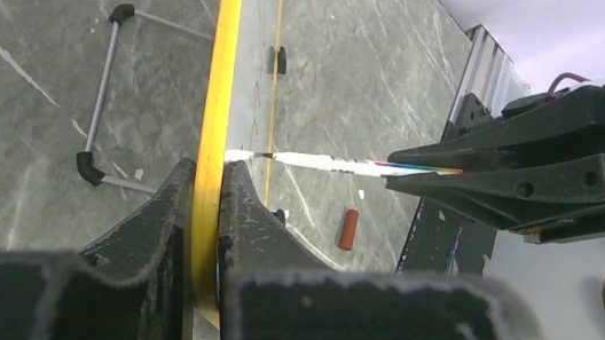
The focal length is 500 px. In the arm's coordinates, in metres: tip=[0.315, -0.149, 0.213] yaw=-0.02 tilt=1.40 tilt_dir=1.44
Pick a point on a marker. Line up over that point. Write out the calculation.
Marker: pixel (367, 165)
Going straight down, the gripper lands at: (39, 265)
Error right in the picture ≈ 0.160 m
Error up in the picture ≈ 0.060 m
Picture right, in the arm's axes = (cos(yaw), sin(yaw)) = (cos(-0.02), sin(-0.02)) = (1.000, -0.020)
Picture up, in the arm's axes = (-sin(yaw), cos(yaw)) = (0.020, 1.000)
Move = error right × picture right + error up × picture up = 0.160 × (1.000, -0.020) + 0.060 × (0.020, 1.000) = (0.161, 0.057) m
Goal = tip + move = (0.315, -0.149) + (0.161, 0.057) = (0.476, -0.092) m
Length of the move = √(0.161² + 0.057²) = 0.171 m
Lined up already (within 0.02 m)? 0.171 ≥ 0.02, so no
